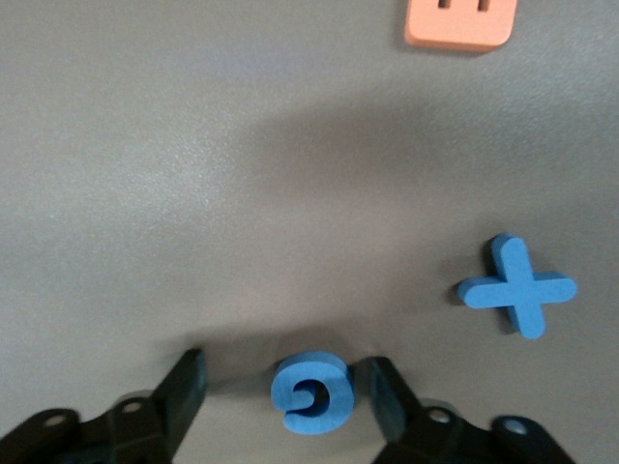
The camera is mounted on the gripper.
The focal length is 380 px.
Q1. Would you say the round blue foam letter at (310, 393) sits under 30 centimeters away from the camera?
A1. yes

Q2. Tell me the distance from the viewpoint to point (44, 152).
A2. 13.6 centimeters

Q3. Can you measure the round blue foam letter at (310, 393) to point (338, 412)?
A3. 1.3 centimeters

Q4. From the camera, how far is point (342, 298)?
A4. 14.2 centimeters

Q5. Estimate depth: point (338, 412).
A5. 14.3 centimeters

Q6. Can you estimate how far point (111, 30) is from point (342, 298)?
A6. 12.4 centimeters

Q7. Length of the straight line joining point (463, 145) and point (44, 152)?
A7. 15.1 centimeters

Q8. is point (463, 145) closer than 6.8 centimeters to the camera
A8. no

